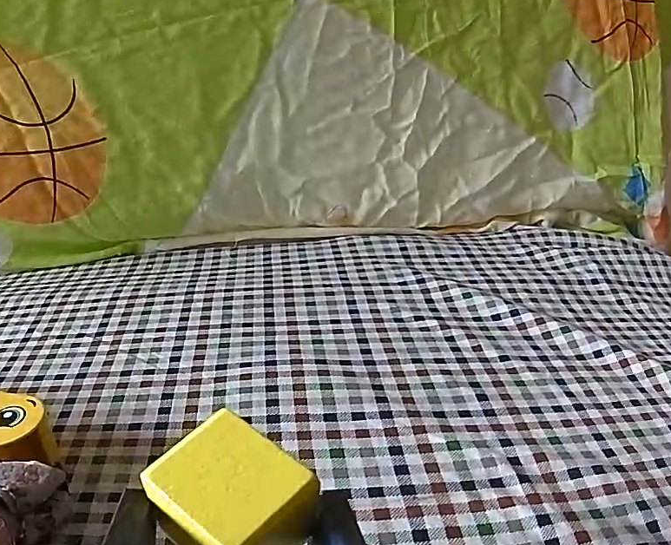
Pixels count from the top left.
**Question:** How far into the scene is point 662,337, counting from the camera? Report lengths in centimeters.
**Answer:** It's roughly 33.4cm from the lens.

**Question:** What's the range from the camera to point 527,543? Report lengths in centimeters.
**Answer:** The camera is 17.8cm from point 527,543.

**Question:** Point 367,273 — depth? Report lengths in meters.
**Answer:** Roughly 0.400m.

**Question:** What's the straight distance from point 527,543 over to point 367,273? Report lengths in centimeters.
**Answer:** Best guess: 24.8cm.

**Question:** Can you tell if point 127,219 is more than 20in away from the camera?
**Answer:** no

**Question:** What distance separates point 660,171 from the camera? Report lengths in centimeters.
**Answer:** Close to 47.9cm.

